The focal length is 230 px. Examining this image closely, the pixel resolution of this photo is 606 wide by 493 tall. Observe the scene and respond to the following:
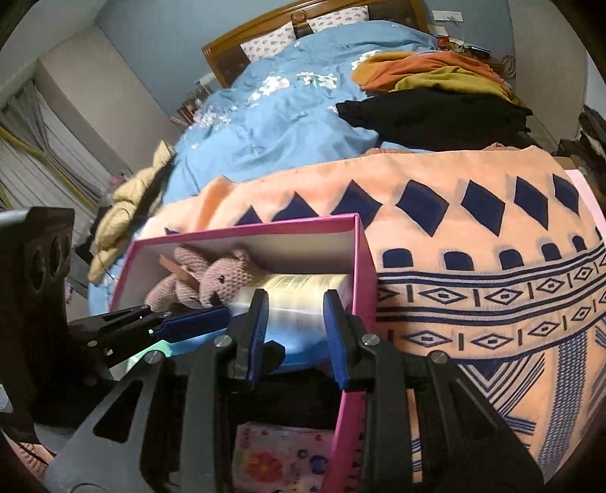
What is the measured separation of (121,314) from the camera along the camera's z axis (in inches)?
5.24

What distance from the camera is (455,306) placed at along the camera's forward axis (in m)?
0.17

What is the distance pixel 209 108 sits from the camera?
4.345 ft

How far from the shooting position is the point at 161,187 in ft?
2.29

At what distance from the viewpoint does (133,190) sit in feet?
2.38

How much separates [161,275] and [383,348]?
0.31 meters

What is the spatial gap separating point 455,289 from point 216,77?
227.7 cm

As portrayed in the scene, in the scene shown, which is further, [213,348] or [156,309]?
[156,309]

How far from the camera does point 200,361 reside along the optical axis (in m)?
0.07

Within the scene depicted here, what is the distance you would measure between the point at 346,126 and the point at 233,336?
0.54m

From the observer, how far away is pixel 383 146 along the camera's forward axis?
1.655 feet

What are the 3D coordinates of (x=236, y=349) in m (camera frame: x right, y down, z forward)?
(-0.021, 0.041, 0.076)

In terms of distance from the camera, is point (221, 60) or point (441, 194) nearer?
point (441, 194)

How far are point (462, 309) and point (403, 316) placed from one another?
0.190ft

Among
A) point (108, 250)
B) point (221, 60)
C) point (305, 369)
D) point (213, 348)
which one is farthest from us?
point (221, 60)

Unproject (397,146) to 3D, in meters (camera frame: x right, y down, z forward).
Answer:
(0.243, -0.214, 0.481)

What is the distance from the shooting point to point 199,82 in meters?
1.73
